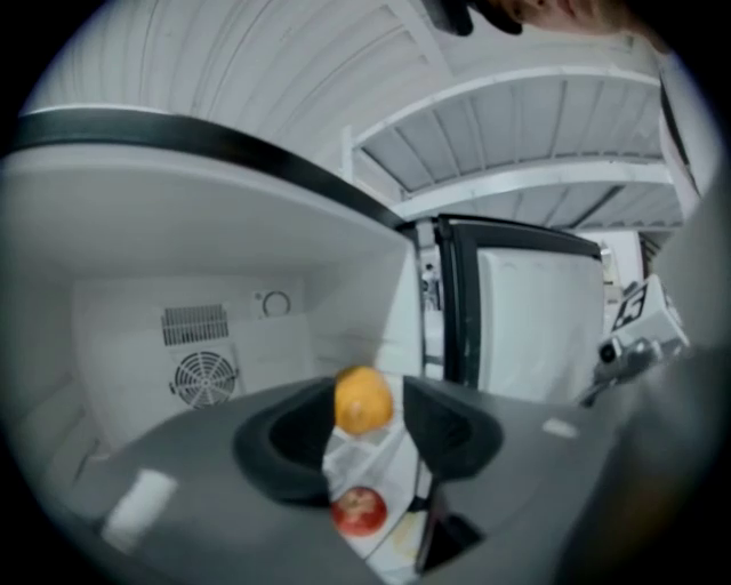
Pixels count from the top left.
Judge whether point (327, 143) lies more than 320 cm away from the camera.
No
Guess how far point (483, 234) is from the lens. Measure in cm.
15.4 cm
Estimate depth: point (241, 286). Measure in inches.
8.4 in
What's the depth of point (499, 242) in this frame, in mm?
157 mm
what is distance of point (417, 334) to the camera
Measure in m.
0.177 m
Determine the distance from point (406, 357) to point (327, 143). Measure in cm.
224.3 cm
